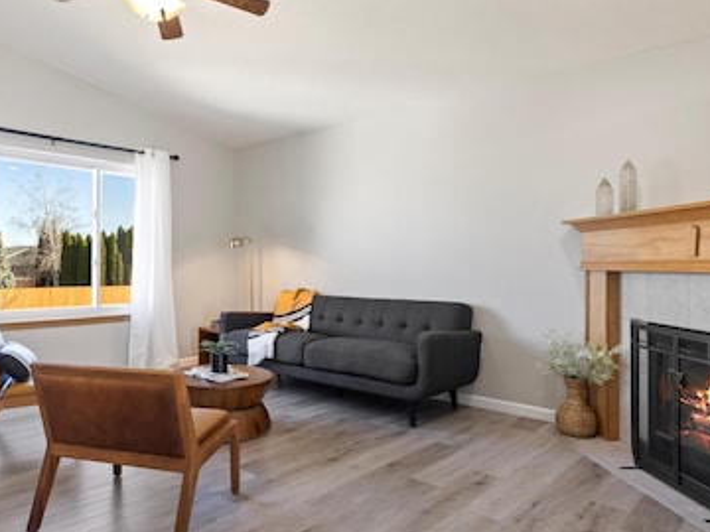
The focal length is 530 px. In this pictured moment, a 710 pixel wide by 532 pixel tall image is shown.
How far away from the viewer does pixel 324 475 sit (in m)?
2.87

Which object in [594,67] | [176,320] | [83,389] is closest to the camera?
[83,389]

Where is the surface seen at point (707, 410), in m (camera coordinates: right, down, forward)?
(1.67, 0.71, 2.93)

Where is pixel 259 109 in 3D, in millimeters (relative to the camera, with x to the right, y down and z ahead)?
(-941, -1484, 5001)

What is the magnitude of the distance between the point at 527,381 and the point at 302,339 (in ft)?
5.73

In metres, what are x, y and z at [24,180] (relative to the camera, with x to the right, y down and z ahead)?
(-3.00, -0.78, 4.41)

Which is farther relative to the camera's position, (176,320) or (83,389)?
(176,320)

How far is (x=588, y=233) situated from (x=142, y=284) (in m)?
3.89

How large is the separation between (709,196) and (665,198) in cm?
21

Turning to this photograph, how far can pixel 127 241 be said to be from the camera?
17.0 ft

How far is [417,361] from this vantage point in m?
3.85

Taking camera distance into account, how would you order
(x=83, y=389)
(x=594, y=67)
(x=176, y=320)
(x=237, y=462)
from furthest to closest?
1. (x=176, y=320)
2. (x=594, y=67)
3. (x=237, y=462)
4. (x=83, y=389)

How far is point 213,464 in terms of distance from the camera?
2.91 meters

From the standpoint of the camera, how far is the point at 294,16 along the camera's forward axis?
345 centimetres

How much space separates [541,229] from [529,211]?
0.53 feet

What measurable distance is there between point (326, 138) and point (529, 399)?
302cm

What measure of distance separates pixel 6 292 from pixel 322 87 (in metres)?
3.28

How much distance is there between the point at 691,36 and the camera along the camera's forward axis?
3.55 m

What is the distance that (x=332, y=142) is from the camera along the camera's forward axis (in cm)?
539

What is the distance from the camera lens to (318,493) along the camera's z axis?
8.66ft

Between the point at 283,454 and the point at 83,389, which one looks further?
the point at 283,454

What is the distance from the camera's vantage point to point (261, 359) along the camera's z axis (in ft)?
15.2

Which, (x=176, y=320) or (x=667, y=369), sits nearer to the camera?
(x=667, y=369)
